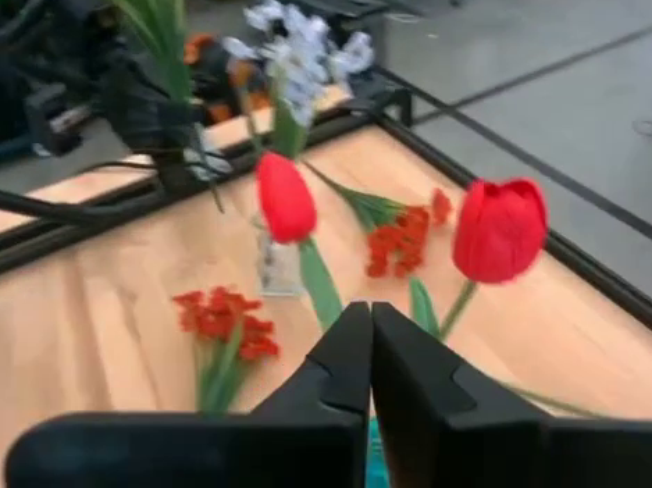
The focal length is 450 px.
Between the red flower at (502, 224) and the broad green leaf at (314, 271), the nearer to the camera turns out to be the red flower.
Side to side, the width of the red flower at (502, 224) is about 3.3 cm.
